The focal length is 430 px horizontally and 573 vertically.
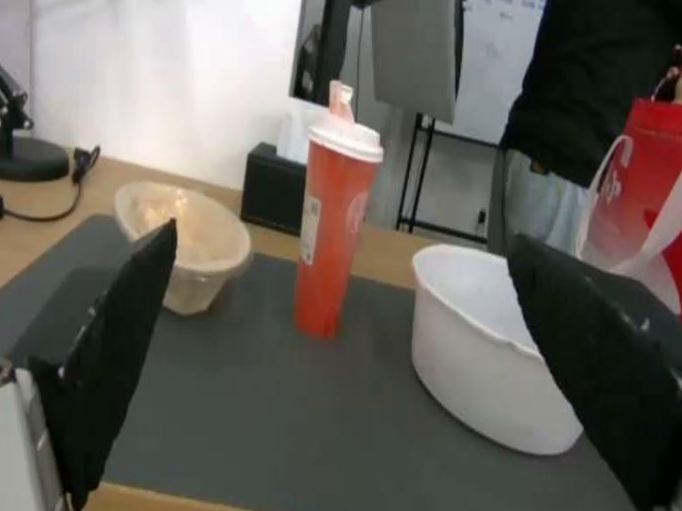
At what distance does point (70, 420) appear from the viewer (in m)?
0.078

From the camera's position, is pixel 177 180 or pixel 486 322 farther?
pixel 177 180

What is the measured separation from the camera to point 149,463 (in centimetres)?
30.4

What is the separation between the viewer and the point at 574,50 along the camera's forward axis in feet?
4.267

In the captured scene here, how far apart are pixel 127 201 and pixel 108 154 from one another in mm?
456

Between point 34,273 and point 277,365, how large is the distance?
28.7cm

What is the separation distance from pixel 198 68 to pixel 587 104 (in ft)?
3.571

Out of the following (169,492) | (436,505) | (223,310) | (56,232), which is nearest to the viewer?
(169,492)

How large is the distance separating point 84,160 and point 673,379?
87.6cm

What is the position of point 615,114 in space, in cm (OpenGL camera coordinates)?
(77.3, 30.2, -126.3)

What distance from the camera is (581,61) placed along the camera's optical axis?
1.290 m

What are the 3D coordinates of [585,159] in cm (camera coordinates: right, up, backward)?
(69.5, 20.8, -127.3)

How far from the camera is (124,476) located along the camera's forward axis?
291 millimetres

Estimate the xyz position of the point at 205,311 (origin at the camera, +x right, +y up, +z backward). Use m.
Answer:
(-0.159, -0.048, -0.488)

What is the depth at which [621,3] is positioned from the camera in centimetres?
122.3

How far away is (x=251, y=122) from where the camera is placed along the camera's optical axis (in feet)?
2.901

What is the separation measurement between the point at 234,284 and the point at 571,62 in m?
1.205

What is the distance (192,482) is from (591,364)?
28.0 centimetres

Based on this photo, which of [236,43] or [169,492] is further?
[236,43]

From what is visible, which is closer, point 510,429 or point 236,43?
point 510,429

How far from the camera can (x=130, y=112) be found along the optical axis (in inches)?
33.82

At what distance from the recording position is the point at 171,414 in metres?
0.349

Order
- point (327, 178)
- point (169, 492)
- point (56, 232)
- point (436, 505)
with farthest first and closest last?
point (56, 232) > point (327, 178) > point (436, 505) > point (169, 492)
